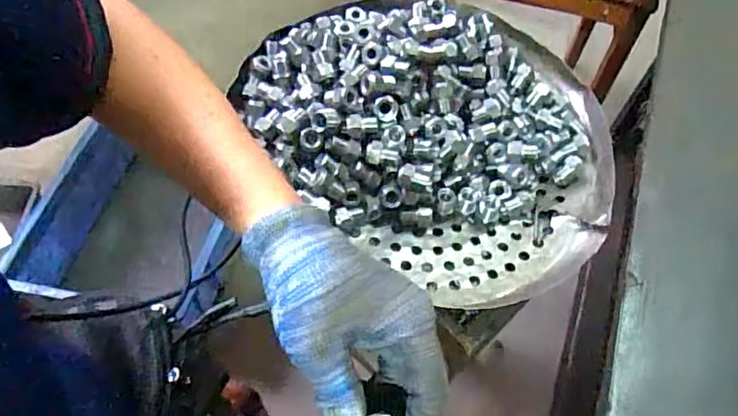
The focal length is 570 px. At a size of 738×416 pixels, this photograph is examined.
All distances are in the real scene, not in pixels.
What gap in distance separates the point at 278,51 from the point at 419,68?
14.8cm

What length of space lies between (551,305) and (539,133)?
0.52 metres

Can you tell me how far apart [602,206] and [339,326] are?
1.183 feet

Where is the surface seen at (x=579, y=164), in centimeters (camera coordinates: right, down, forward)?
(21.2, -4.4, 56.6)

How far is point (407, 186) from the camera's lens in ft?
1.73

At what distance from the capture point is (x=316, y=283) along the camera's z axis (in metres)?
0.27

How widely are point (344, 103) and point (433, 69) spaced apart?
0.340 feet

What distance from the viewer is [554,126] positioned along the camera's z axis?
0.59 m

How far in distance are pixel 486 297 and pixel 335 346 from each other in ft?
0.86

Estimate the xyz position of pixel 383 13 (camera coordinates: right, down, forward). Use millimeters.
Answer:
(17, -217, 641)

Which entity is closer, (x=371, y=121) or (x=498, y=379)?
(x=371, y=121)

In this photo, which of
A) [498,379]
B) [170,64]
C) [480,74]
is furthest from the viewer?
[498,379]

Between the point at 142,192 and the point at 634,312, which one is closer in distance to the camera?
the point at 634,312

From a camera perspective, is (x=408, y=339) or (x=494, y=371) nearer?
(x=408, y=339)

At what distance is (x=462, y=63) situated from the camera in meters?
0.59

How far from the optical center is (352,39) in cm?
56.7

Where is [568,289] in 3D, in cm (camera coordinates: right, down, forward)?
(35.8, 14.6, 100.7)

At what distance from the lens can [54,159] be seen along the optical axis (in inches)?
43.89

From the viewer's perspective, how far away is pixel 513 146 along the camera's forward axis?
0.56 m

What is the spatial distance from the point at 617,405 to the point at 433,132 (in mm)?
281

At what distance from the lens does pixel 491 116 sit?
56.2 cm

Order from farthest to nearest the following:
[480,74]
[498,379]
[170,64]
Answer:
[498,379]
[480,74]
[170,64]

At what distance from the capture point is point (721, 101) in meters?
0.90
